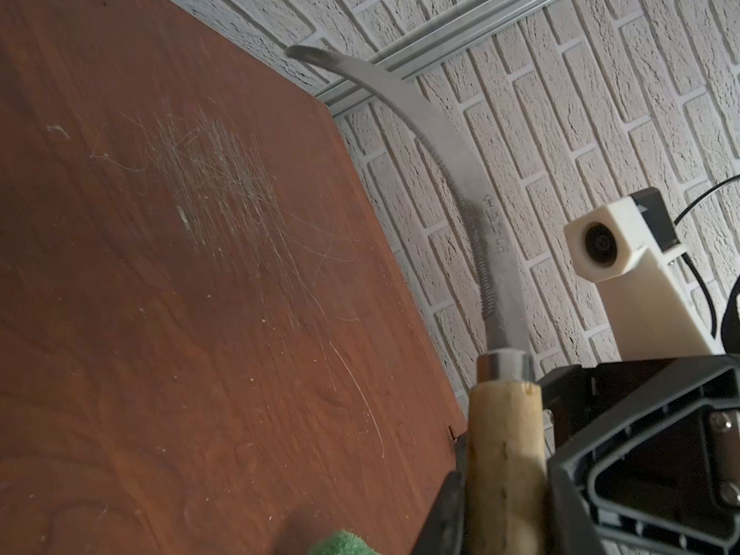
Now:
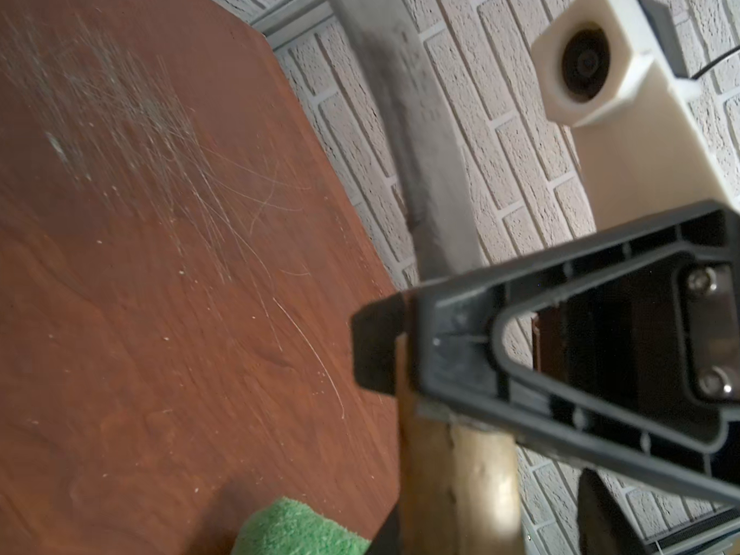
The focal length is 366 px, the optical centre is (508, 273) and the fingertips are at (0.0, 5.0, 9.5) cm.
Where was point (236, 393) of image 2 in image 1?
[301, 430]
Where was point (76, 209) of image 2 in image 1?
[194, 269]
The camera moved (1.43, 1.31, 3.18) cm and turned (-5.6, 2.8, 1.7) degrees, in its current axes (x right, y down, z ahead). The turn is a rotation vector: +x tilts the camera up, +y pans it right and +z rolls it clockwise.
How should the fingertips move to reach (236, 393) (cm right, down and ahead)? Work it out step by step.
Same point in image 1: (301, 430)
Lens distortion: small
Corrected for the turn = (301, 430) rotated by (5.6, -2.8, -1.7) degrees = (289, 399)
Shift in x = 289 − 236 = 53 px
Pixels from centre = 289 − 508 = -219 px
Depth = (focal length × move right − pixels from centre × move ahead) ÷ shift = (366 × 1.43 − (-219) × 3.18) ÷ 53 = (523.38 − (-696.42)) ÷ 53 = 1219.8 ÷ 53 = 23.0 cm
Right of the camera ≈ -17.2 cm
Down from the camera ≈ 7.0 cm
Offset = (right, down, depth) − fingertips = (-17.2, 7.0, 23.0) − (0.0, 5.0, 9.5) = (-17.2, 2.0, 13.5) cm
Is that point where the fingertips would close? no
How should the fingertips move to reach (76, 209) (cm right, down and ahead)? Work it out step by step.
Same point in image 1: (194, 269)
Lens distortion: small
Corrected for the turn = (194, 269) rotated by (5.6, -2.8, -1.7) degrees = (159, 242)
Shift in x = 159 − 76 = 83 px
Pixels from centre = 159 − 508 = -349 px
Depth = (focal length × move right − pixels from centre × move ahead) ÷ shift = (366 × 1.43 − (-349) × 3.18) ÷ 83 = (523.38 − (-1109.82)) ÷ 83 = 1633.2 ÷ 83 = 19.7 cm
Right of the camera ≈ -23.4 cm
Down from the camera ≈ -3.3 cm
Offset = (right, down, depth) − fingertips = (-23.4, -3.3, 19.7) − (0.0, 5.0, 9.5) = (-23.4, -8.3, 10.2) cm
Is that point where the fingertips would close? no
